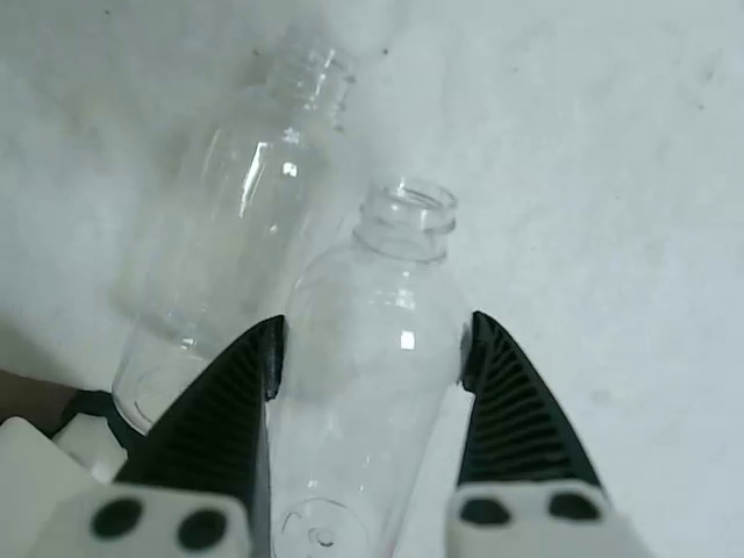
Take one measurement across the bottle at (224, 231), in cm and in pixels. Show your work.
Physical size ≈ 4.0 cm
Edge pixels: (167, 207), (286, 258)
Size in pixels = √((286 - 167)² + (258 - 207)²) = 129 px
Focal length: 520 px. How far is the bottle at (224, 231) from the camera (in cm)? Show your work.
Depth = focal length × physical size / size in pixels = 520 × 4.0 / 129 = 16.1 cm
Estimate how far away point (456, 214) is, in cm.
17.3
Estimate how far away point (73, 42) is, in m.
0.146
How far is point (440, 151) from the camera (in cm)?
16.5
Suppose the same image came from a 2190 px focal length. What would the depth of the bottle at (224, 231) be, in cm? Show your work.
Depth = focal length × physical size / size in pixels = 2190 × 4.0 / 129 = 67.9 cm
